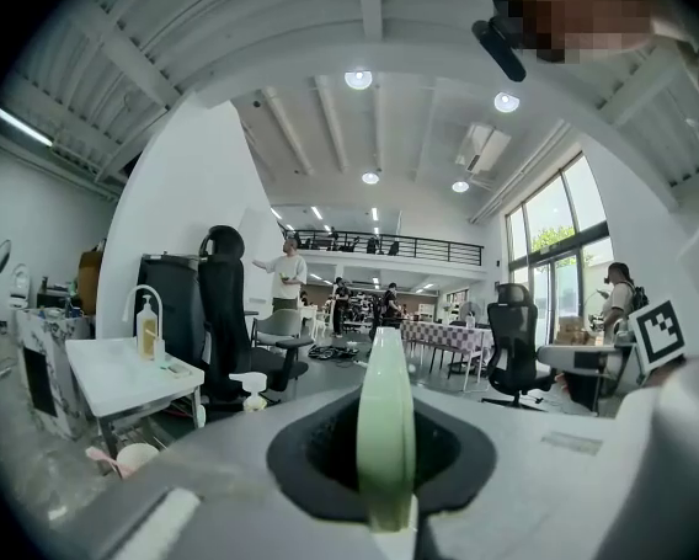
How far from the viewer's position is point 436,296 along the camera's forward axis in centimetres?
784.1

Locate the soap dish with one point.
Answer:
[384,387]

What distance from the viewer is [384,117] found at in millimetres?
4163

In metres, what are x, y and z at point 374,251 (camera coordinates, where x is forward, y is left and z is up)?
(6.804, -0.928, 1.059)

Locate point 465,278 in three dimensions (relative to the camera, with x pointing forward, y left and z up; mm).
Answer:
(5902, -4158, 76)

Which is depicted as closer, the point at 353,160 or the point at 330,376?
the point at 330,376

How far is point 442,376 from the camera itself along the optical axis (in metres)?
2.142

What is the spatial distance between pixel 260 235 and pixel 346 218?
5.847 metres

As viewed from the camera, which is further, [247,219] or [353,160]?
[353,160]

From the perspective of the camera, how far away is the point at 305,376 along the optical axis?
1.971 metres

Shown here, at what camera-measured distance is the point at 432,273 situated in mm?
6061

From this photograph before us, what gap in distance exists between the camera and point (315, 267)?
7.059 metres

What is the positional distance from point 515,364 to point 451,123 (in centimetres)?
568.3

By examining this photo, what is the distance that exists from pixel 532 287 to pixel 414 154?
17.318 feet

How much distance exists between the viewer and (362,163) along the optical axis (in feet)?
20.273

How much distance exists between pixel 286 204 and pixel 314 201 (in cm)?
121.8

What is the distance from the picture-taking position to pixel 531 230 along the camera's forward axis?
3.497 meters

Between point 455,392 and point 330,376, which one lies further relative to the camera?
point 330,376
